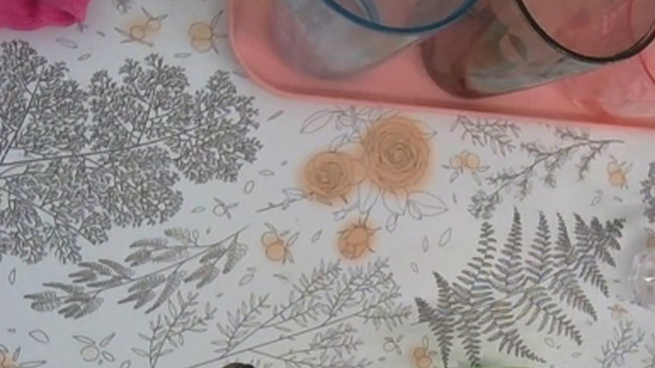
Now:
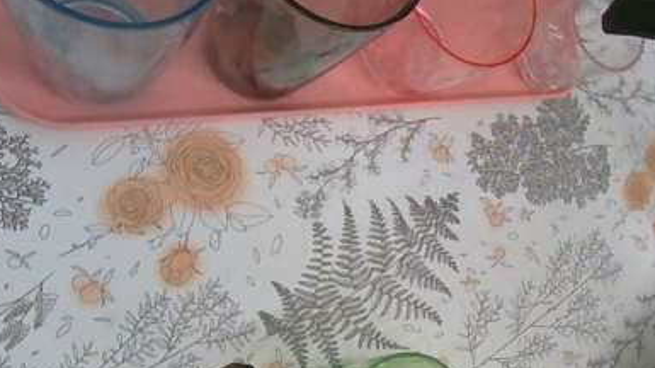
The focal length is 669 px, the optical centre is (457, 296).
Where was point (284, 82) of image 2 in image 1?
[492, 88]
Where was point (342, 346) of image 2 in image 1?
[484, 346]
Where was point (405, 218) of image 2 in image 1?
[569, 235]
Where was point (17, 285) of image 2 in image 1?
[217, 231]
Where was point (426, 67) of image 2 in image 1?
[627, 93]
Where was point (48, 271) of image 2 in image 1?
[244, 224]
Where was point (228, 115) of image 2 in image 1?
[429, 107]
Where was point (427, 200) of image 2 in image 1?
[594, 221]
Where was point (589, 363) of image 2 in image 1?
out of view
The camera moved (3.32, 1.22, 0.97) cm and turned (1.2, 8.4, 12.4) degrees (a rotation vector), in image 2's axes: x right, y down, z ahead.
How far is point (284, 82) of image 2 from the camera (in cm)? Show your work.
In image 1: (492, 88)
Lens distortion: small
Without the rotation = (492, 88) rotated by (-1.2, -8.4, -12.4) degrees = (350, 110)
Parallax in x = 350 − 284 = 66 px
Pixels from centre = 350 − 457 = -107 px
Depth = (focal length × move right − pixels from centre × move ahead) ÷ parallax = (669 × 3.32 − (-107) × 0.97) ÷ 66 = (2221.08 − (-103.79)) ÷ 66 = 2324.87 ÷ 66 = 35.2 cm
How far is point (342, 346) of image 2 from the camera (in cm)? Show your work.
In image 1: (484, 346)
Lens distortion: small
Without the rotation = (484, 346) rotated by (-1.2, -8.4, -12.4) degrees = (398, 364)
Parallax in x = 398 − 342 = 56 px
Pixels from centre = 398 − 457 = -59 px
Depth = (focal length × move right − pixels from centre × move ahead) ÷ parallax = (669 × 3.32 − (-59) × 0.97) ÷ 56 = (2221.08 − (-57.23)) ÷ 56 = 2278.31 ÷ 56 = 40.7 cm
